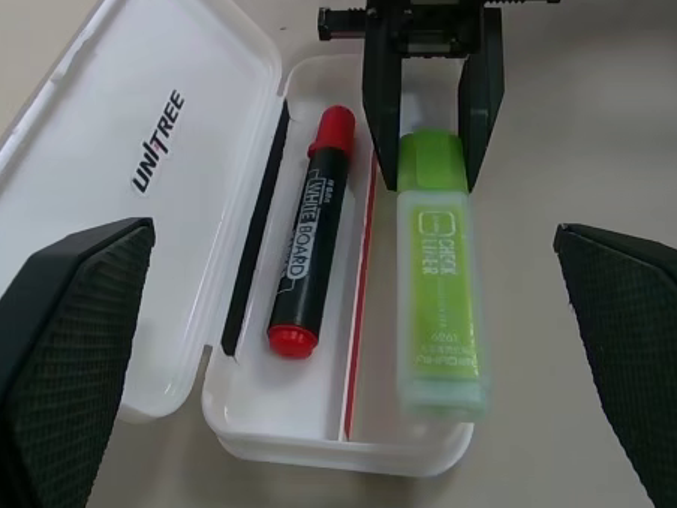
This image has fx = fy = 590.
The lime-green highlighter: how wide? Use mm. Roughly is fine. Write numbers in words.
twenty-five millimetres

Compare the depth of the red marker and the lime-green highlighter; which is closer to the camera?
the lime-green highlighter

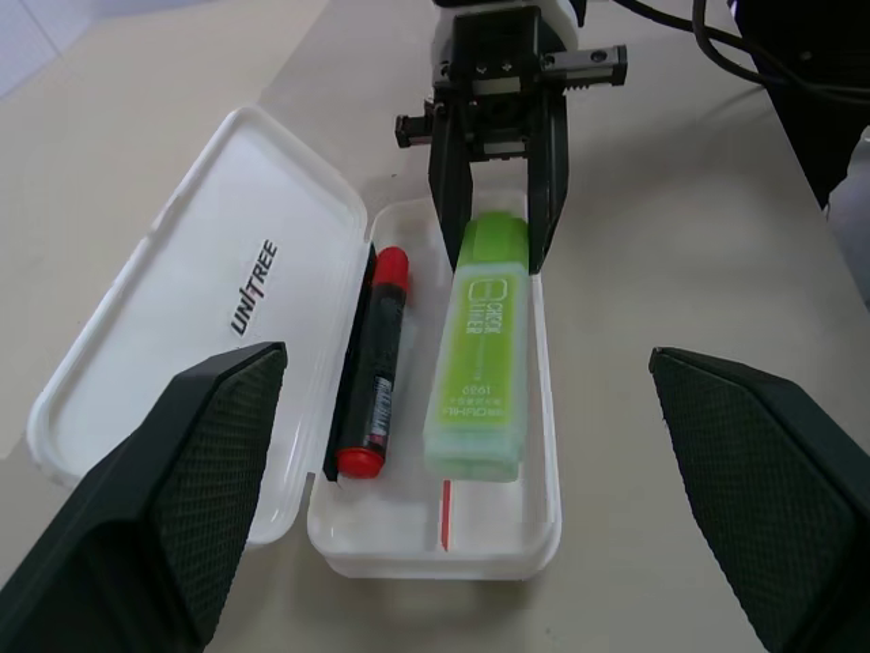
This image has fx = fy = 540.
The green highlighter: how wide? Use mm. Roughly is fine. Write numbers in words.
twenty-seven millimetres

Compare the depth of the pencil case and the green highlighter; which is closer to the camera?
the green highlighter

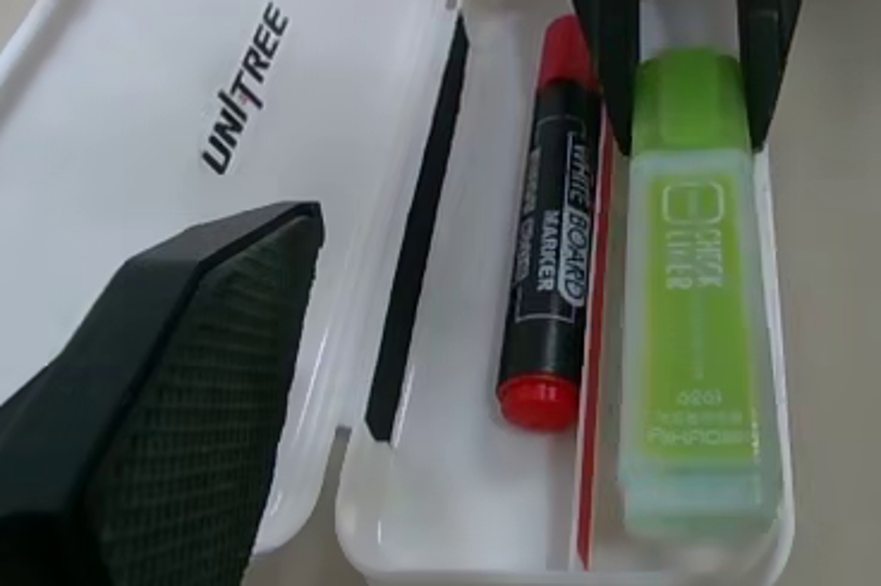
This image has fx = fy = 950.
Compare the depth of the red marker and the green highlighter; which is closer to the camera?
the green highlighter

